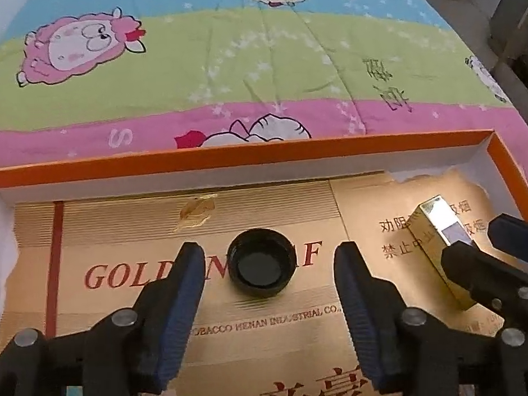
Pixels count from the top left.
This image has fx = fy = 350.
1. Looking at this photo, what's the depth of the case?
Approx. 153 mm
2. With the gripper opened to 50 mm, will the black bottle cap fit between the fingers?
Yep
3. How far away from the viewer does the shallow orange-rimmed box sit?
Approx. 159 mm
